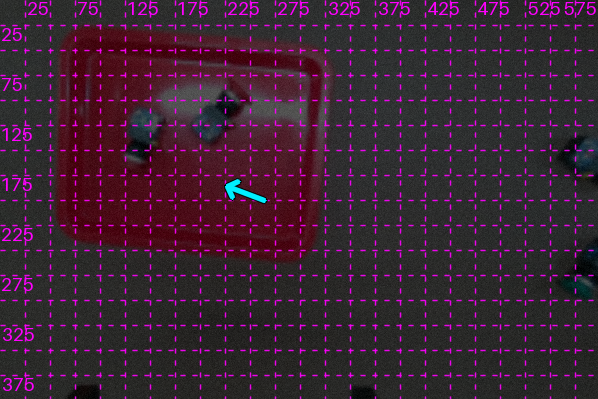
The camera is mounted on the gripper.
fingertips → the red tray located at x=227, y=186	16 inches
